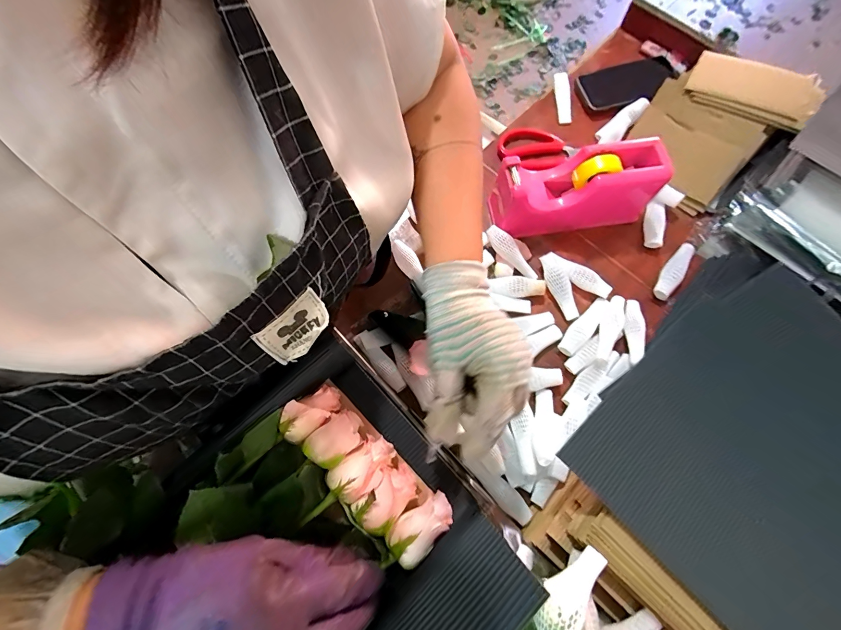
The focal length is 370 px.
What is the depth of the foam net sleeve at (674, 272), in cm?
48.2
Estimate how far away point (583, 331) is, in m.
0.456
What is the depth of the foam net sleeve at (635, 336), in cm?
45.1
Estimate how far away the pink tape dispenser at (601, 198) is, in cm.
48.5
